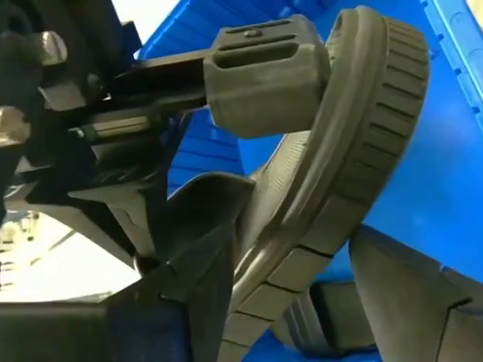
If the gripper needs to retreat from the strap at pixel (x=322, y=327), does it go right or left from the camera's viewpoint?
A: left
B: right
A
If this photo were rotated 180 degrees, would the strap at pixel (x=322, y=327) end up right of centre?
A: yes
B: no
B
